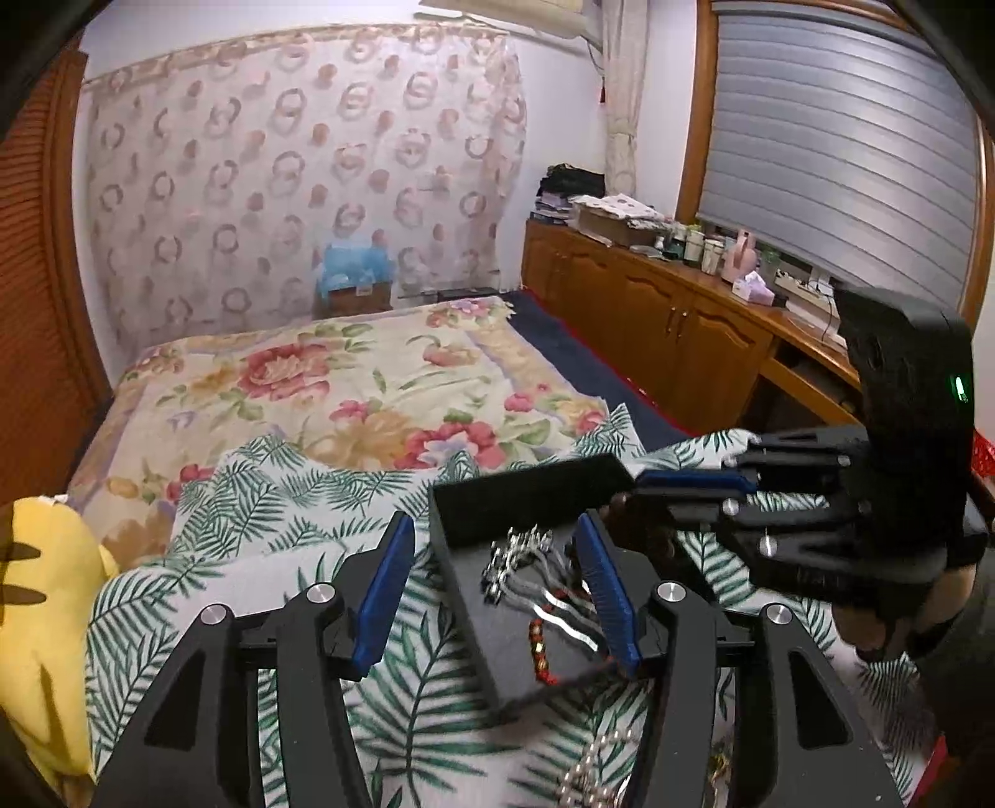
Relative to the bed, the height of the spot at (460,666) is 0.0 cm.
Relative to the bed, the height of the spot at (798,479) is 12.6 cm.
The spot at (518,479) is 5.0 cm above the bed.
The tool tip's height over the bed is 11.3 cm.
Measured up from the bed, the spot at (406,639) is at 0.0 cm.
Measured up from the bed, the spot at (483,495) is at 4.4 cm.
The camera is 22.2 cm above the bed.
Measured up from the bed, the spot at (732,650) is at 15.3 cm.
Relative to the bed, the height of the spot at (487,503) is 3.7 cm.
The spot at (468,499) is 4.3 cm above the bed.
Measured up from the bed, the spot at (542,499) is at 3.1 cm.
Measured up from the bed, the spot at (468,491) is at 4.9 cm.
